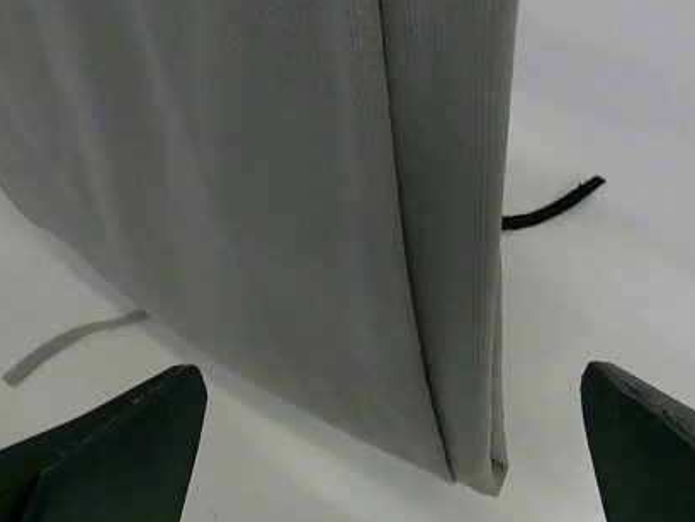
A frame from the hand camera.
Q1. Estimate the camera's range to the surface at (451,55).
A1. 5.1 inches

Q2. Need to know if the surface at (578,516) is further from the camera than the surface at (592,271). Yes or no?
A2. no

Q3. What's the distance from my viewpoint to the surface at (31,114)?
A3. 12.0 inches

